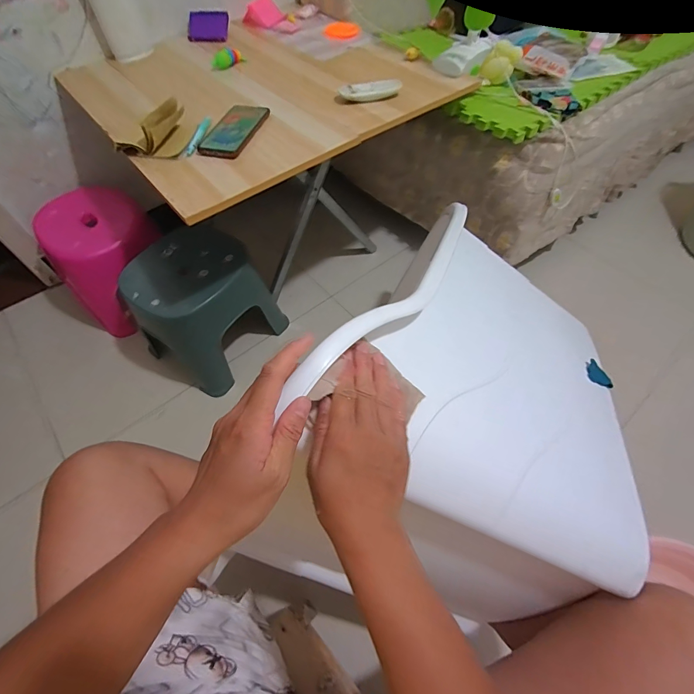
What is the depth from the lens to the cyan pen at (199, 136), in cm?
65.0
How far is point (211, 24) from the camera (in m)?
0.898
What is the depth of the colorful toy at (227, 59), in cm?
80.9
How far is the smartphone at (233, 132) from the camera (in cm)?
65.9
